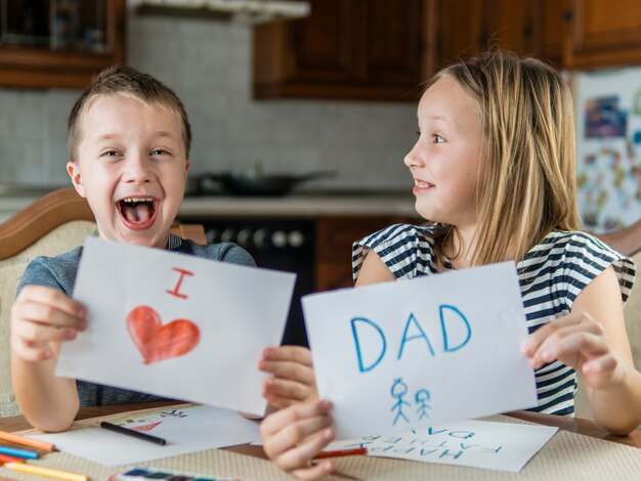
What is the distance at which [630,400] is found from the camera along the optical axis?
103 cm

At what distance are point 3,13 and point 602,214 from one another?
91.1 inches

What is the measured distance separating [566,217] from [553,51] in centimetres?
212

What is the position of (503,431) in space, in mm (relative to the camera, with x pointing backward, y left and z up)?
(-1022, -209, -219)

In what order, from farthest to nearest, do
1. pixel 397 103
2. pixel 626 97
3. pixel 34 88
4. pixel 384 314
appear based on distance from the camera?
pixel 397 103
pixel 34 88
pixel 626 97
pixel 384 314

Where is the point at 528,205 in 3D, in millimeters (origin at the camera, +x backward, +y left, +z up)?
(-1382, -322, 55)

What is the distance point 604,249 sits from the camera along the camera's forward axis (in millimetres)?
1350

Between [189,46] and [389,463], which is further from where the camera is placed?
[189,46]

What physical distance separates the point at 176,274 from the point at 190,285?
0.06 ft

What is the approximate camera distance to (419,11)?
4.13m

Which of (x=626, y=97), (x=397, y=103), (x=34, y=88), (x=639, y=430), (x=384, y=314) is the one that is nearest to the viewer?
(x=384, y=314)

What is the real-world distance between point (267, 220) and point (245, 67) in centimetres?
104

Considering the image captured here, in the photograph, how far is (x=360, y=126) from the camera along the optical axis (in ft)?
14.4

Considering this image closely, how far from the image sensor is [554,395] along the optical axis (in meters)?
1.34

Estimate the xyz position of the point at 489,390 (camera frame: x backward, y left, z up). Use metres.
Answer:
(-0.89, -0.17, -0.15)

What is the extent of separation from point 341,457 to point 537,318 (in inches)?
20.9

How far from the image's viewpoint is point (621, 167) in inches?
119

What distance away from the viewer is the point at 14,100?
12.2 ft

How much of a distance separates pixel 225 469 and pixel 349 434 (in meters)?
0.13

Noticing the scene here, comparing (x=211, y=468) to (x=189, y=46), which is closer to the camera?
(x=211, y=468)

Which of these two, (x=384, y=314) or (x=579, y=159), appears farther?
(x=579, y=159)

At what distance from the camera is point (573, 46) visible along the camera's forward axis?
3.13m

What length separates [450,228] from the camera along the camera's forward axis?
151 centimetres
